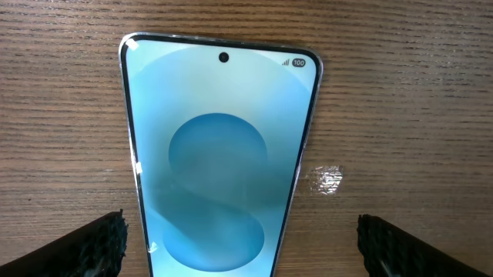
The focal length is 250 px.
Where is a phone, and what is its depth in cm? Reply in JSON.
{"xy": [221, 93], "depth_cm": 9.4}
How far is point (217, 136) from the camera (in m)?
0.102
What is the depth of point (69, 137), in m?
0.107
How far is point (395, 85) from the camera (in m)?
0.106
